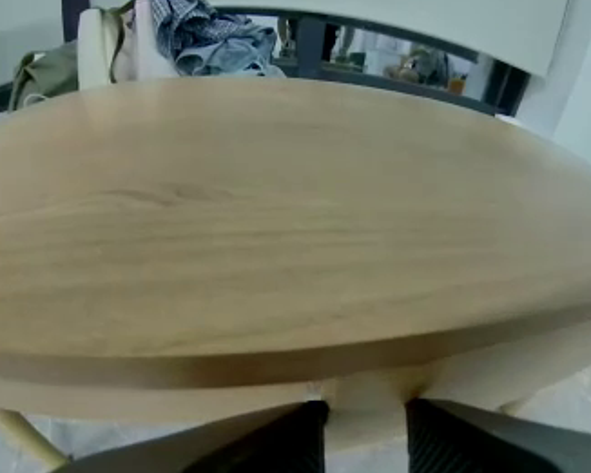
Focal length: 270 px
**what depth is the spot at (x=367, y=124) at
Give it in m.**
0.161

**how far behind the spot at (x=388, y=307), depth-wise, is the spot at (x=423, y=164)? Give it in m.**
0.062

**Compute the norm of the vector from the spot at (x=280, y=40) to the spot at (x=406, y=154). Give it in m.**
1.045

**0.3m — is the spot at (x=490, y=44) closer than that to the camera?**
no

